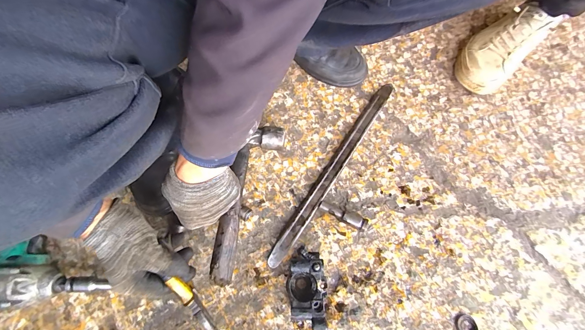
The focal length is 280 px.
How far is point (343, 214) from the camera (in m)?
0.430
